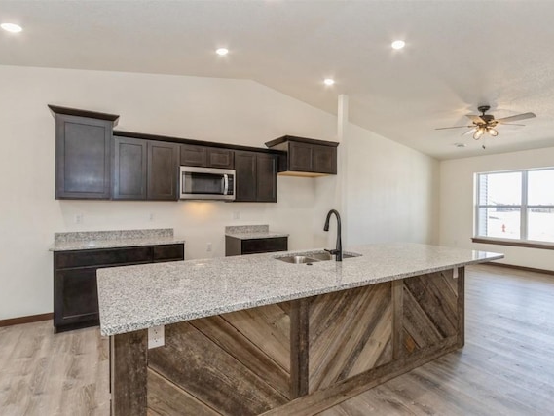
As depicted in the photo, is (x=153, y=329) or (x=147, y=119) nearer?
(x=153, y=329)

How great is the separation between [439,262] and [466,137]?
4.47m

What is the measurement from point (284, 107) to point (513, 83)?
124 inches

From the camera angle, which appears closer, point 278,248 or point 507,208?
point 278,248

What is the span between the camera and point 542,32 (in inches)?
107

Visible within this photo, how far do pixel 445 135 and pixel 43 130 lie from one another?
629 cm

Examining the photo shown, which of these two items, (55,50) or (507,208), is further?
(507,208)

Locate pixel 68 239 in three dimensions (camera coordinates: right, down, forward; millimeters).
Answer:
(-2436, 365, 3749)

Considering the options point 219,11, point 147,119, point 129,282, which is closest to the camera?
point 129,282

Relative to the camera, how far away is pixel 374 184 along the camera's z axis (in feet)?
21.2

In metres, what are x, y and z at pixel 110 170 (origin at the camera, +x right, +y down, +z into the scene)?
(-1.90, -0.42, 3.65)

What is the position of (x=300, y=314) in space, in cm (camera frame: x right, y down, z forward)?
(14, 64, 191)

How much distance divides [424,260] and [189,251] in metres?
3.17

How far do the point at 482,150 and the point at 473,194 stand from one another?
1.07m

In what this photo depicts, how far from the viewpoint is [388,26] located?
9.38 ft

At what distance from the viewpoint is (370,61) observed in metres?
3.59

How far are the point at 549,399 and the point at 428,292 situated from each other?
0.99m

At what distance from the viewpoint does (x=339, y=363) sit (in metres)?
2.09

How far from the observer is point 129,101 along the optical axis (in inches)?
163

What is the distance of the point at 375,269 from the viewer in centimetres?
220

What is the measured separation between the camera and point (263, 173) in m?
4.81

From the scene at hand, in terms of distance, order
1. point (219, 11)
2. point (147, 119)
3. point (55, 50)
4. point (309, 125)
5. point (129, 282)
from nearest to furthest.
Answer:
point (129, 282), point (219, 11), point (55, 50), point (147, 119), point (309, 125)

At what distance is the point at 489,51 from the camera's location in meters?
3.08
